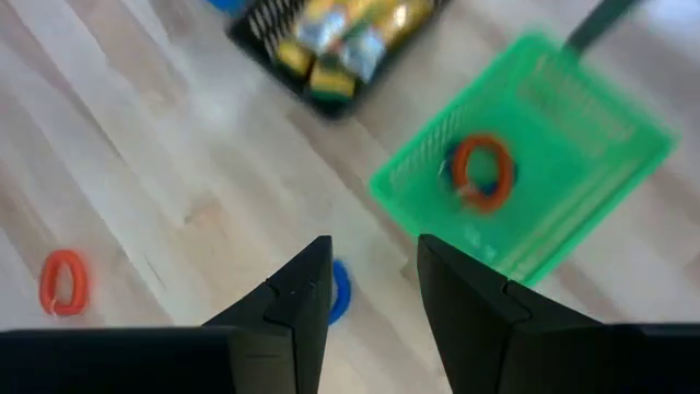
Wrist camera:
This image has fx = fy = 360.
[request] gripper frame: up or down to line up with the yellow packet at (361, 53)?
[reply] up
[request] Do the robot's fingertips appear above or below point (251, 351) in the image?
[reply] above
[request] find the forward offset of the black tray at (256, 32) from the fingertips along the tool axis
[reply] 20.2 cm
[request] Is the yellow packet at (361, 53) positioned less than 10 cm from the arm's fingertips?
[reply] no
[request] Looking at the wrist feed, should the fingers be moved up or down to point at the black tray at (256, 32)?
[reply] up
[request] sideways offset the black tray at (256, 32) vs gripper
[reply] left 8.0 cm
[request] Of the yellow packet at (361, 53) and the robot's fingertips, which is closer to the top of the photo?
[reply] the yellow packet at (361, 53)
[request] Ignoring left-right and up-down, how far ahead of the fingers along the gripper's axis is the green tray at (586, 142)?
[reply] 15.7 cm
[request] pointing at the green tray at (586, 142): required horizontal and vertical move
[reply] right 16.2 cm; up 0.1 cm
